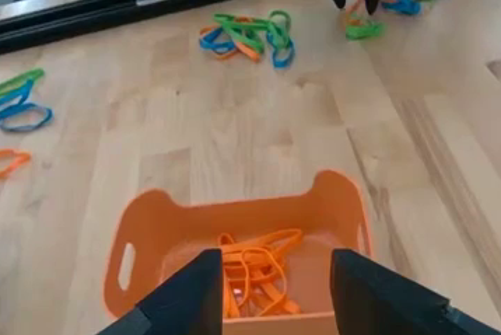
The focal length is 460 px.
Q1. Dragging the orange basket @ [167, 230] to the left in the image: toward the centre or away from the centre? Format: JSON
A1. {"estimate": "away from the centre"}

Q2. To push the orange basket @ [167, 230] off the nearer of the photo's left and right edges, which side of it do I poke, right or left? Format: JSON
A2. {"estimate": "right"}

